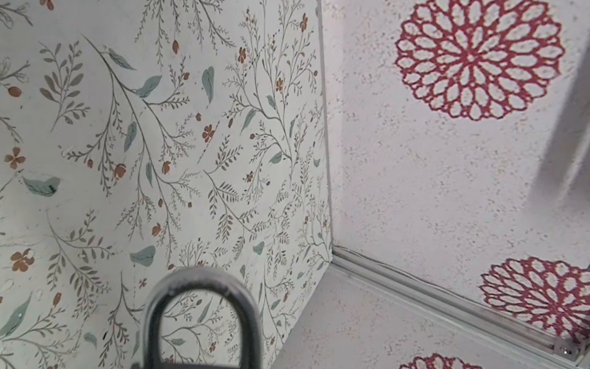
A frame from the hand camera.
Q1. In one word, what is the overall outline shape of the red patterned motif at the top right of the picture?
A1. Circular

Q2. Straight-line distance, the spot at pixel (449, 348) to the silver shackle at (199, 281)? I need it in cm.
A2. 80.9

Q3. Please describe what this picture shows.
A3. A curved grey metal loop appears in the foreground at the bottom, in front of a pale surface with a leaf, flower and bird pattern, beside speckled pale surfaces bearing red lace-like motifs.

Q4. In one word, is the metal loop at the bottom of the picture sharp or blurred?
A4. Blurred

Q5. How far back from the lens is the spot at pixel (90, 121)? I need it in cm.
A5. 27.1

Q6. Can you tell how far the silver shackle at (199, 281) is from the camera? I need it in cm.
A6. 9.9

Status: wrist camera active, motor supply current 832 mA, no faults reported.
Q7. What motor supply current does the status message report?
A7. The reported motor supply current is 832 mA.

